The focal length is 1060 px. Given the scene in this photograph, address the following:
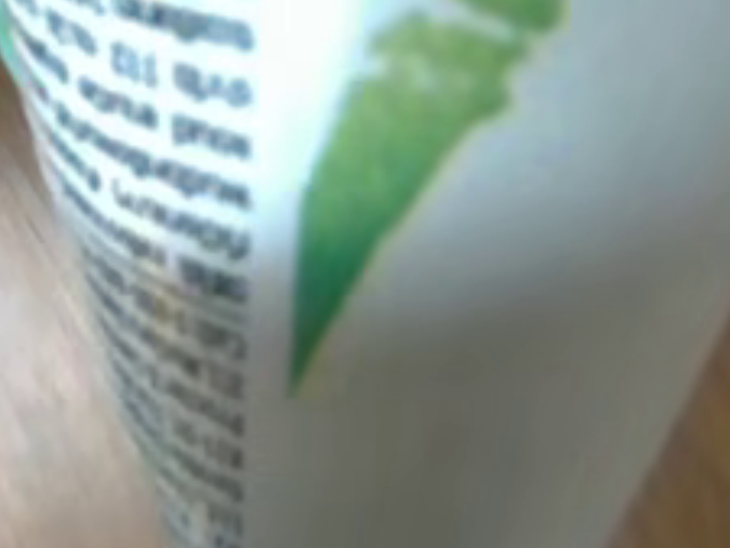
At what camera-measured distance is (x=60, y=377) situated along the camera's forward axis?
0.368m

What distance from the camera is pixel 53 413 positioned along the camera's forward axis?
365 mm

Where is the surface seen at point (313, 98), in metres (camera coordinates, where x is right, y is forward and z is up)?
(-0.003, 0.054, 0.009)

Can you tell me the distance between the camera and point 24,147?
0.399 metres

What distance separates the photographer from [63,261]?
37.6 centimetres

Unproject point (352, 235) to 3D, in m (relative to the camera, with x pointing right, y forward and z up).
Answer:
(-0.001, 0.057, 0.002)

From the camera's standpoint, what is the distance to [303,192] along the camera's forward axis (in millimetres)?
56

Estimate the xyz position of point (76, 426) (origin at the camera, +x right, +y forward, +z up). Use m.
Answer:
(-0.096, 0.358, -0.050)

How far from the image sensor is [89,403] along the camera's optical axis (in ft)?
1.170

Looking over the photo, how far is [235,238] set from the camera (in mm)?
58

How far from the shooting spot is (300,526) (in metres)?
0.065

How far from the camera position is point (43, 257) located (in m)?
0.383
